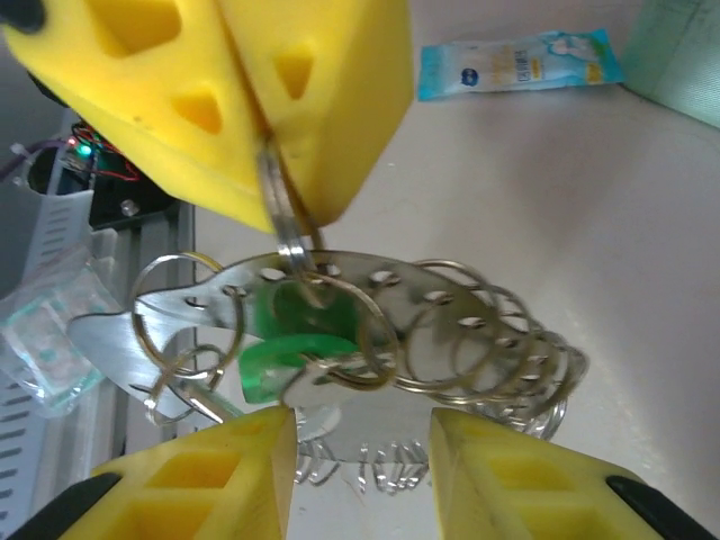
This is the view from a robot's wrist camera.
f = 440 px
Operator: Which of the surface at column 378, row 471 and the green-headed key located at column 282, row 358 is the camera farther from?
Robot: The surface at column 378, row 471.
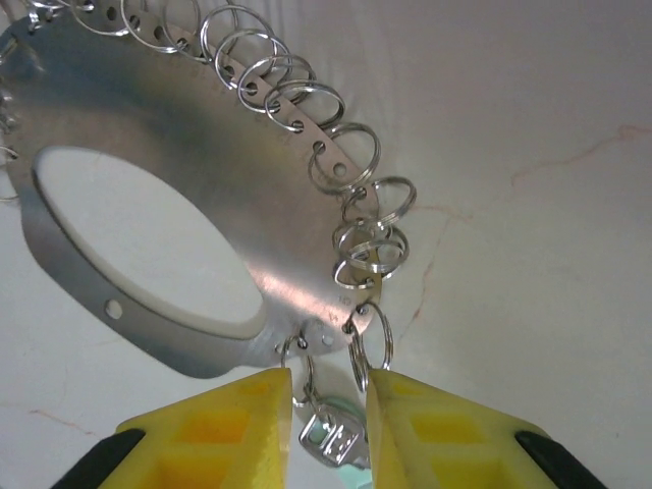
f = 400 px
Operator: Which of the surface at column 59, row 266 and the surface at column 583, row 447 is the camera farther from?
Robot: The surface at column 59, row 266.
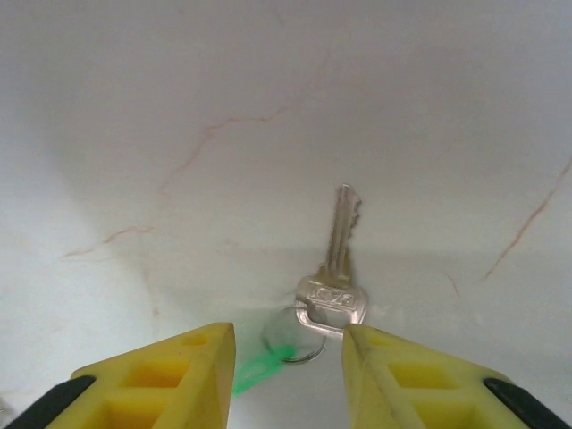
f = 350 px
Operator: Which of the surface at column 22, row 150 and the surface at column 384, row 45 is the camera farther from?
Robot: The surface at column 22, row 150.
